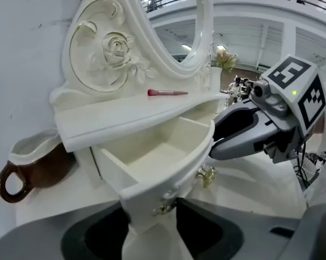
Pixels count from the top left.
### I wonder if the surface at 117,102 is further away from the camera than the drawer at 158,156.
Yes

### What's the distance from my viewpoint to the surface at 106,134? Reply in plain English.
The camera sees the surface at 106,134 at a depth of 3.7 in.

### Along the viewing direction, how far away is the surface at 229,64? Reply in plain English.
The estimated depth of the surface at 229,64 from the camera is 24.5 in.

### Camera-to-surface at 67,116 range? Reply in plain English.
The distance from the camera to the surface at 67,116 is 5.0 in.

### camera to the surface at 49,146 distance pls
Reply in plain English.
The image puts the surface at 49,146 at a depth of 4.2 in.

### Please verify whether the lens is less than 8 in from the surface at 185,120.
Yes

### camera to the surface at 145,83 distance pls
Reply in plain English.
From the viewpoint of this photo, the surface at 145,83 is 11.0 in away.

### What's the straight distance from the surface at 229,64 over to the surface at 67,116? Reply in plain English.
Taking depth into account, the surface at 229,64 and the surface at 67,116 are 32.6 in apart.

